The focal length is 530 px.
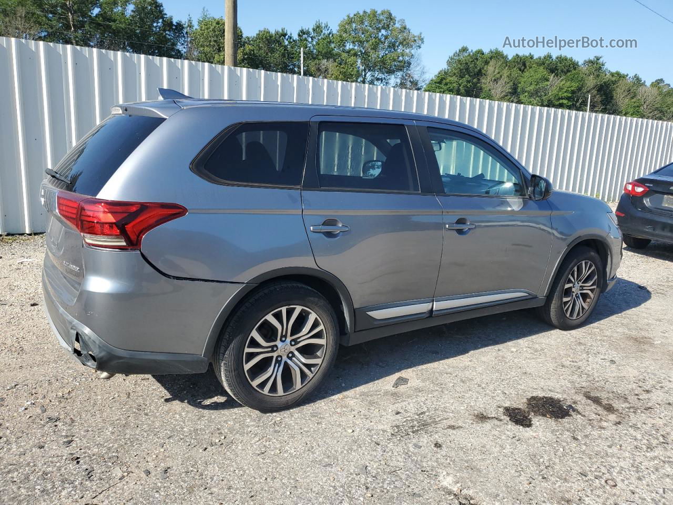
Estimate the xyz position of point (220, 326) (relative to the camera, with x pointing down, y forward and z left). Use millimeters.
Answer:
(409, 2963, 645)

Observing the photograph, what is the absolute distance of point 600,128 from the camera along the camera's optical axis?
1470 cm

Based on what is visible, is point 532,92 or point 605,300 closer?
point 605,300

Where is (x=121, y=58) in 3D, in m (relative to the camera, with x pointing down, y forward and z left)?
(-2.82, 7.79, 3.14)

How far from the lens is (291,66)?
72.2 metres

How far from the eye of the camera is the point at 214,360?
3092 millimetres

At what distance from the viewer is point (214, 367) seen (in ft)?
10.3

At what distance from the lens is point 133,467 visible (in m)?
2.75

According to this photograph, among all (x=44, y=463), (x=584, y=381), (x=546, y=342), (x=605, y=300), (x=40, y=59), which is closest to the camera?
(x=44, y=463)

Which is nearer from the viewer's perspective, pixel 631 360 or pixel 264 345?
pixel 264 345

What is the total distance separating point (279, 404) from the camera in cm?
330

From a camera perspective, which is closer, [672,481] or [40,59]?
[672,481]

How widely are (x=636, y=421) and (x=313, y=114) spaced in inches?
111

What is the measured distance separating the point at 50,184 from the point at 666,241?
788cm

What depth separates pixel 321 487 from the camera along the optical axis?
2656 mm

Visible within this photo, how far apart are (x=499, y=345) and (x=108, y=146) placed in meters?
3.41

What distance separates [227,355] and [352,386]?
106cm

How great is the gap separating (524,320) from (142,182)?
3940 mm

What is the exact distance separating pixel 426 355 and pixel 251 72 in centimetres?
623

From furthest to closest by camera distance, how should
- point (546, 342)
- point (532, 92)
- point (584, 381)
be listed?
point (532, 92), point (546, 342), point (584, 381)

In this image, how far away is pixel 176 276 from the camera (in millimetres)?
2773

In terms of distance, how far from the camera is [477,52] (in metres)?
79.4

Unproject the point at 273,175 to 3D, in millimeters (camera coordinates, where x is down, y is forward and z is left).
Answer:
(-450, 3146, 370)
